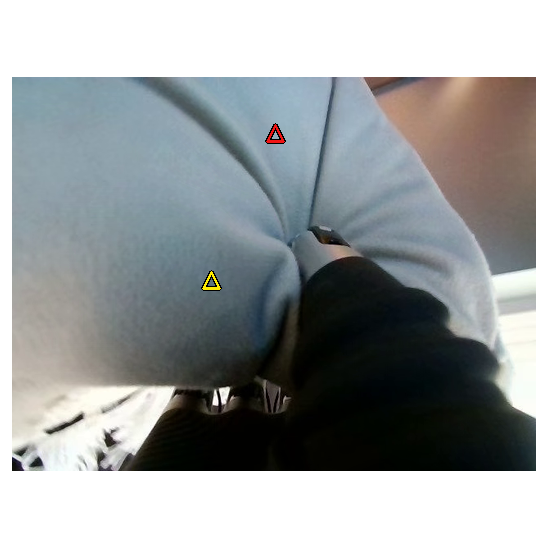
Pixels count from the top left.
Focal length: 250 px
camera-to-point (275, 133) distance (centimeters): 10
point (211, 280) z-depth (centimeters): 7
